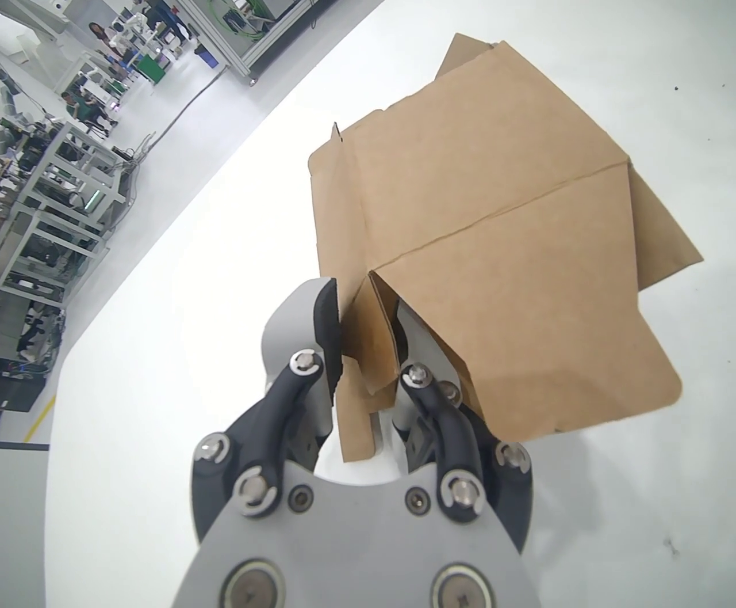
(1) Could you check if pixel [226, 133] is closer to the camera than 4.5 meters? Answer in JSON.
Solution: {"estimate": true}
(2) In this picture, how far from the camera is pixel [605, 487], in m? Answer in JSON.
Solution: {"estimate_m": 0.09}
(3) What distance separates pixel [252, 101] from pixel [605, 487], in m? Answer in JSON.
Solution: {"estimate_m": 2.82}
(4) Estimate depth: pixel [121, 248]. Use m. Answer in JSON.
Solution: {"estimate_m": 2.55}
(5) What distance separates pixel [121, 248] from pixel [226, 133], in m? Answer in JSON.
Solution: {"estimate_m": 1.54}
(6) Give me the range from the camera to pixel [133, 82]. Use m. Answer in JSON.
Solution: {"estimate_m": 6.27}
